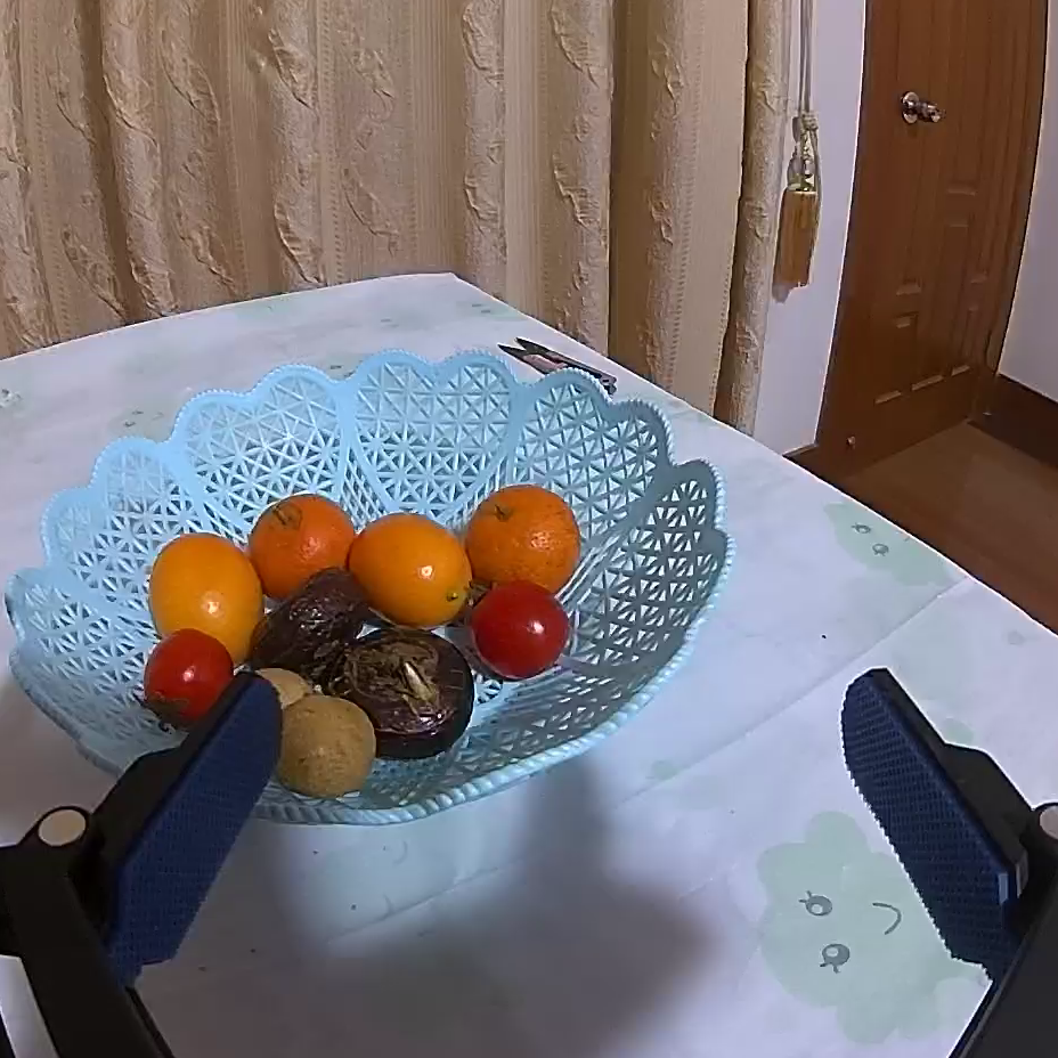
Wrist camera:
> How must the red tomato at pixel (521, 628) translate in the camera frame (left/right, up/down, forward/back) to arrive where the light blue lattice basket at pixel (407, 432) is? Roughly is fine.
0.05m to the left / 0.06m up / 0.09m forward
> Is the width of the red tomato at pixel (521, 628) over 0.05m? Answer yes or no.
No
